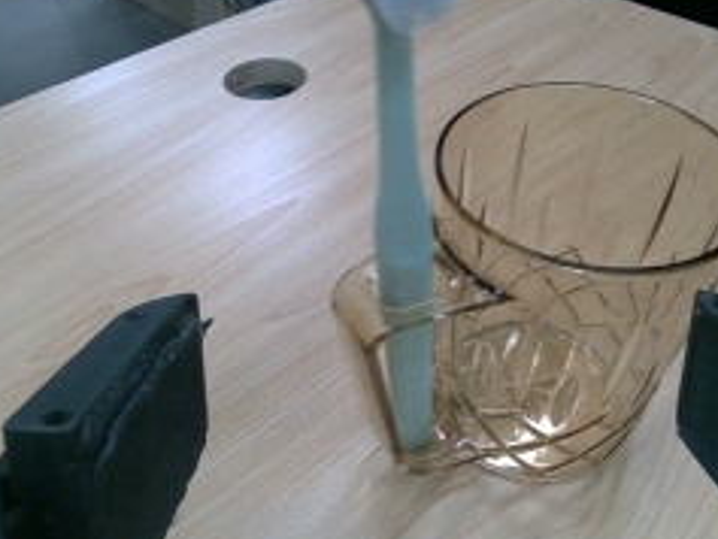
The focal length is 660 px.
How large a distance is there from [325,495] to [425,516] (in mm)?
32

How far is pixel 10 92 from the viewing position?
1.611m

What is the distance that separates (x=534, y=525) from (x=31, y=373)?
18.8 cm

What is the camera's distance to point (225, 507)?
20.7 cm

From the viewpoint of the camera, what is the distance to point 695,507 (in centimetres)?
20.1

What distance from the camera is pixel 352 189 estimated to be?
0.321 meters

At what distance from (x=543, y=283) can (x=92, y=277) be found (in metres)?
0.208

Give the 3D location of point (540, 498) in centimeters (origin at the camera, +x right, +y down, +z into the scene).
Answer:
(5.8, 7.3, 20.5)

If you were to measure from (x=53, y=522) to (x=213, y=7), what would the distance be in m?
1.799

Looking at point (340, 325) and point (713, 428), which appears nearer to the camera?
point (713, 428)

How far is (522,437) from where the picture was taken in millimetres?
193

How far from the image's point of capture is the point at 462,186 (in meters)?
0.199

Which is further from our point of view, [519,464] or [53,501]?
[519,464]

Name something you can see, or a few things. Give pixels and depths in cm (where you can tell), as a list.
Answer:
- toothbrush (398, 219): 12.7 cm
- amber glass cup (580, 277)

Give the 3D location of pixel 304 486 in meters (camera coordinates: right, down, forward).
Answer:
(-0.017, 0.070, 0.211)

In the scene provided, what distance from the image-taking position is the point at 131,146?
0.353 metres

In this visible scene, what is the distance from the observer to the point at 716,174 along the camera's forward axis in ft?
0.562

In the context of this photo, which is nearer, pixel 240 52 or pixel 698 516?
pixel 698 516
